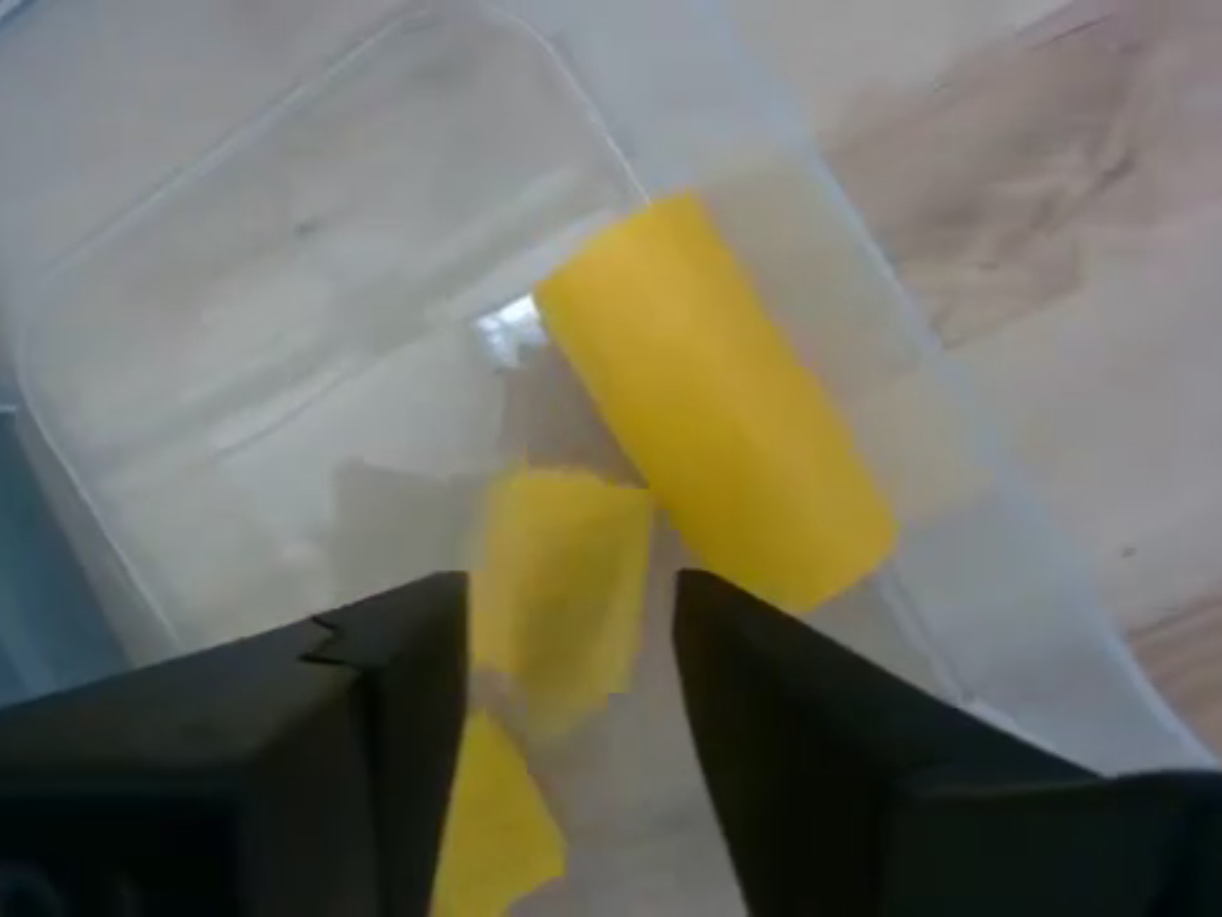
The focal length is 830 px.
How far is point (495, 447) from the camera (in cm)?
15.4
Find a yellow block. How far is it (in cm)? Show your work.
Pixel: (716, 406)
Edges: (604, 235), (835, 592)
Span in pixels = √((835 - 604)² + (592 - 235)²) = 425 px
True span ≈ 6.0 cm
Depth = focal length × true span / span in pixels = 830 × 6.0 / 425 = 11.7 cm
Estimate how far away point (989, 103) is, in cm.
14.1
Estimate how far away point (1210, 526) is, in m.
0.142
